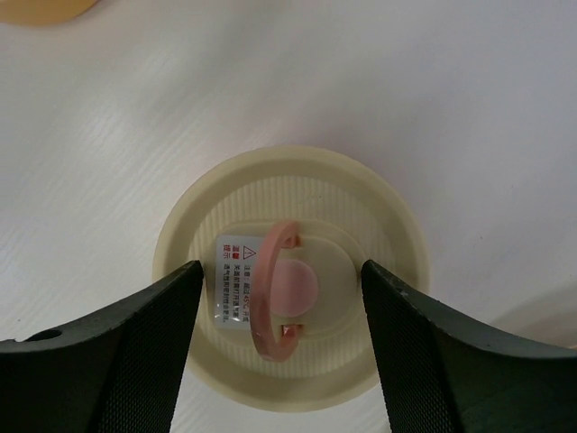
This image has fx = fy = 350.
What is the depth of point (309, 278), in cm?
14.2
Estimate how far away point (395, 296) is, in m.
0.106
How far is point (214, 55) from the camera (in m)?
0.192
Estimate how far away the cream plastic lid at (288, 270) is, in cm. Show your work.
Physical size ~ 11.0 cm
Endpoints: (222, 393), (349, 158)
Apparent size = sqrt((349 - 222)**2 + (393 - 158)**2) = 267 px
Depth = focal length * physical size / apparent size = 350 * 11.0 / 267 = 14.4 cm
